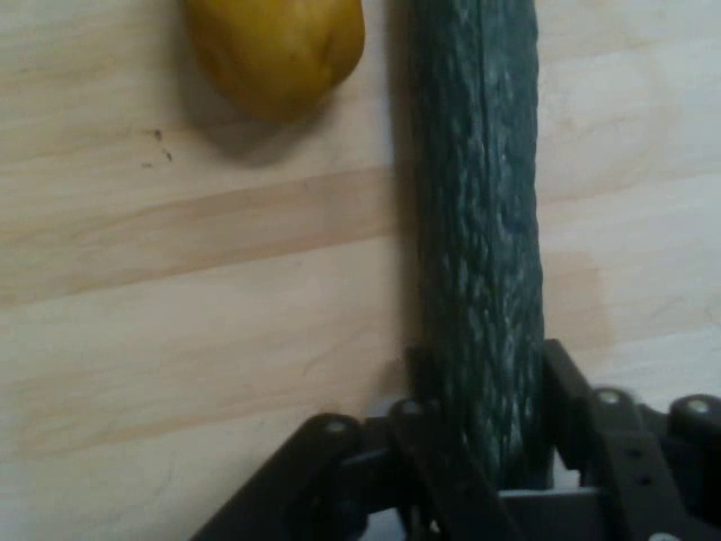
- the depth at the surface at (370, 366)?
- About 209 mm from the camera.
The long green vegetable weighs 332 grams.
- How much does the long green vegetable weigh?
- The long green vegetable weighs 332 grams.
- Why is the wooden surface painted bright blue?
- It isn't blue; it's light, natural-looking wood.
- Guess how far the cucumber located at (479, 258) is from the lens.
- That's 171 mm.
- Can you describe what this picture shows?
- A black gripper is positioned around a long, dark green cucumber on a light wooden surface, with a yellow-brown, potato-like vegetable nearby.
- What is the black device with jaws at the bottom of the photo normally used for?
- Gripping and picking up objects
